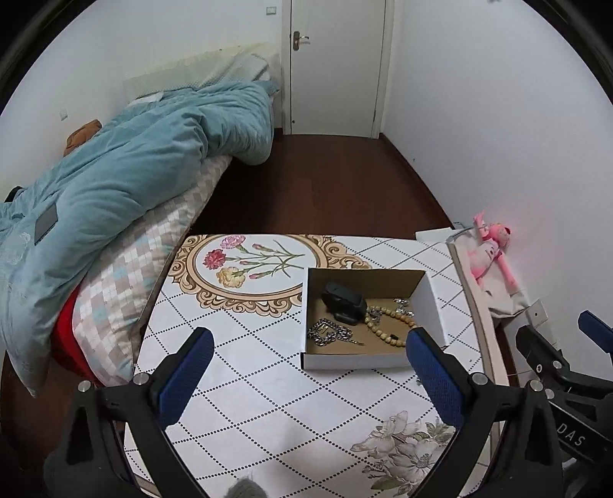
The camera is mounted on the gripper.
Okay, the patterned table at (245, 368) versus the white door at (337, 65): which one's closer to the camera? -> patterned table
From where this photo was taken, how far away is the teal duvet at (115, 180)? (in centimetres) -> 33.2
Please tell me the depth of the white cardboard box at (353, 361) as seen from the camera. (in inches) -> 10.0
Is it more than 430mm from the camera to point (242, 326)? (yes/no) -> No
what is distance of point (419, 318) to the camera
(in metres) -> 0.319
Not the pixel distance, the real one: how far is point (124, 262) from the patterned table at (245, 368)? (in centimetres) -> 31.3
